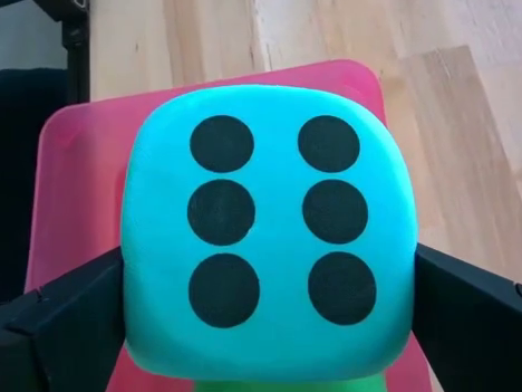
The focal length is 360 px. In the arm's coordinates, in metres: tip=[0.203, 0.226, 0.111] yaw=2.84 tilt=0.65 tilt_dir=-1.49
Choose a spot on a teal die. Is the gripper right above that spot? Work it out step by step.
Teal die: pixel (269, 228)
Spot straight below the gripper: (274, 261)
Offset right in the picture ≈ 0.004 m
Offset up in the picture ≈ 0.007 m
Picture right, in the arm's axes = (cos(yaw), sin(yaw)) = (cos(2.84), sin(2.84)) = (-0.955, 0.297)
Picture up, in the arm's axes = (-sin(yaw), cos(yaw)) = (-0.297, -0.955)
Move = offset right · picture right + offset up · picture up = 0.004 · (-0.955, 0.297) + 0.007 · (-0.297, -0.955) = (-0.006, -0.005) m
Target = tip + move = (0.203, 0.226) + (-0.006, -0.005) = (0.197, 0.221) m
Distance to move = √((-0.006)² + (-0.005)²) = 0.008 m
Lined up (within 0.02 m)? 0.008 < 0.02, so yes
